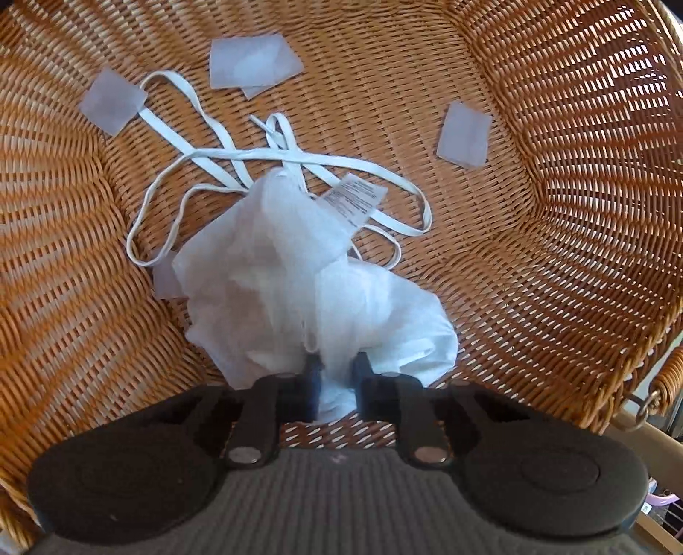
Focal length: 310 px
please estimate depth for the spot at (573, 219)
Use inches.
8.3 inches or so.
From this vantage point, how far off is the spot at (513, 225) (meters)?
About 0.256 meters from the camera.
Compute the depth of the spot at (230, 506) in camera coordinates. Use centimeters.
3.9 centimeters from the camera.
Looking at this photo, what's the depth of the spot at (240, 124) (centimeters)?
It's about 20.0 centimeters away.
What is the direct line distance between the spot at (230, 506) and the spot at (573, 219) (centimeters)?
Roughly 29.3 centimeters.
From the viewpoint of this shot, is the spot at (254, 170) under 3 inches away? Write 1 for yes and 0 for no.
0
